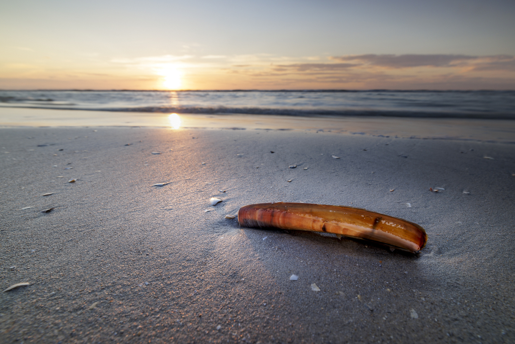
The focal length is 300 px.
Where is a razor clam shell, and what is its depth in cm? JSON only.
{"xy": [335, 222], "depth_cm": 20.3}
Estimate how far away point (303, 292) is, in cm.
17.1
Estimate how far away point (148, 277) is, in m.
0.179
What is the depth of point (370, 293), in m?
0.170
